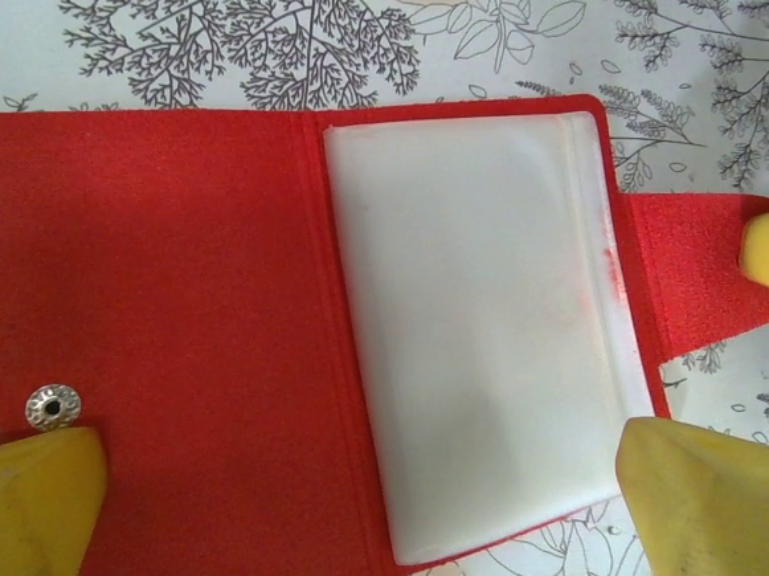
In a straight line, how far is the pale inner pockets at 478,326 from the fingertips? 5.0 cm
